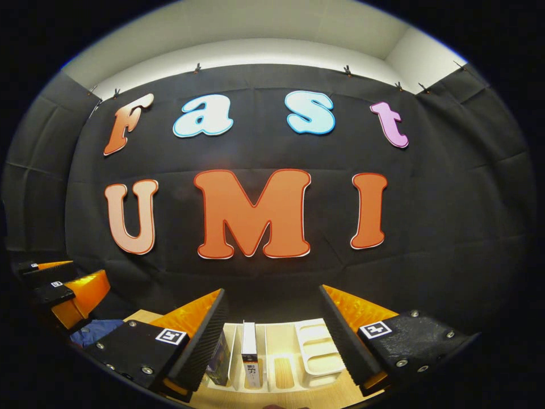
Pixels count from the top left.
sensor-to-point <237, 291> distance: 548 mm.
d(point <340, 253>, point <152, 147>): 787 mm.
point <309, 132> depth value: 573 mm.
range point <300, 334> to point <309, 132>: 696 mm.
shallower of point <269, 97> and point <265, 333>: Point <265, 333>.
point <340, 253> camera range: 559 mm.
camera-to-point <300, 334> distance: 349 mm.
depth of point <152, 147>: 528 mm.
